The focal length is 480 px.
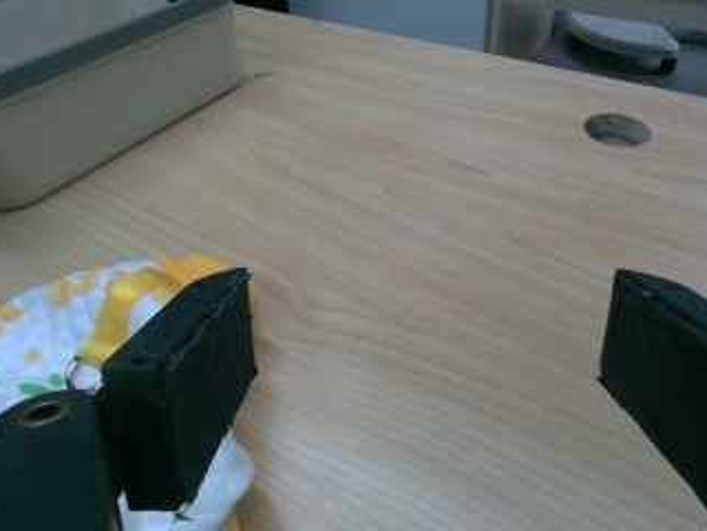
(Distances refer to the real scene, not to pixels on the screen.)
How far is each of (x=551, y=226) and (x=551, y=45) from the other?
171.6 cm

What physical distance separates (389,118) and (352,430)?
10.73 inches

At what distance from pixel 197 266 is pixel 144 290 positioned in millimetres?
31

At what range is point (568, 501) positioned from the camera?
18.4 centimetres

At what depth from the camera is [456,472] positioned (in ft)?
0.648

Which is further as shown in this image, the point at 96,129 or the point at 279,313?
the point at 96,129

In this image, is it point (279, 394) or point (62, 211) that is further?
point (62, 211)

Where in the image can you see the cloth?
(16, 341)

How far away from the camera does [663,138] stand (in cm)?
34.6

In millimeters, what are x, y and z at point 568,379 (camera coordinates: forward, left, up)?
(220, -102, -54)

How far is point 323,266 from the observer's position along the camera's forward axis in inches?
11.36

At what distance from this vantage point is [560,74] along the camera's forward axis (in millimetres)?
428

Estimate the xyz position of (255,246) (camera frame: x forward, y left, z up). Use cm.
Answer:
(30.6, 6.1, 1.2)

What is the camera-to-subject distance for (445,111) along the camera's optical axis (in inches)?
15.78

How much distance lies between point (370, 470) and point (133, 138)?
0.327 metres

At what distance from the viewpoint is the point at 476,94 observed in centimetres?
41.6

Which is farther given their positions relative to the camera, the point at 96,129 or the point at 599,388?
the point at 96,129

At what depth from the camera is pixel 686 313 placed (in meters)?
0.073
